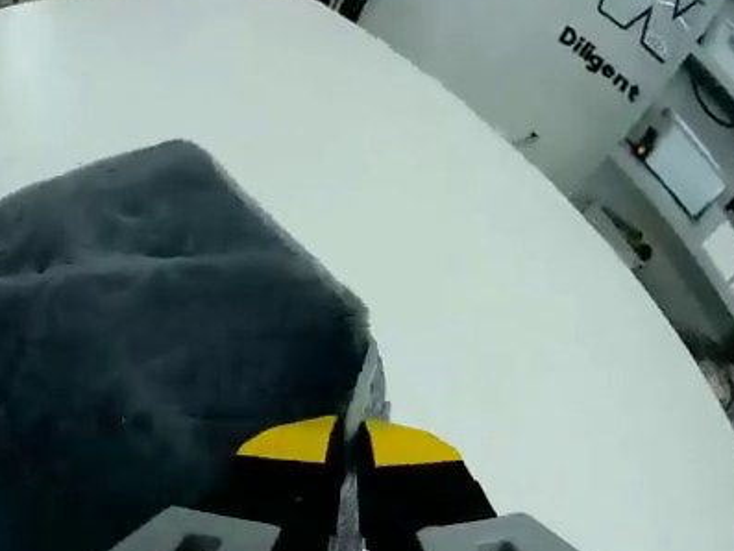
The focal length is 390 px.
* **range the grey towel @ (x=78, y=354) to pixel (x=629, y=100):** 2270 mm
* **range the white table @ (x=281, y=76) to pixel (x=24, y=87):** 284 mm
* **range pixel (x=492, y=281) to pixel (x=100, y=415):** 304 mm
* **range pixel (x=413, y=328) to pixel (x=570, y=24):** 2141 mm
* **depth at pixel (x=24, y=87):** 226 mm
* **sensor-to-grey towel @ (x=78, y=354) distance:** 142 mm
* **farther-by pixel (x=629, y=100) vs pixel (x=207, y=444):** 1408 mm
* **the white table @ (x=281, y=76) vs pixel (x=570, y=24) nearer:** The white table @ (x=281, y=76)
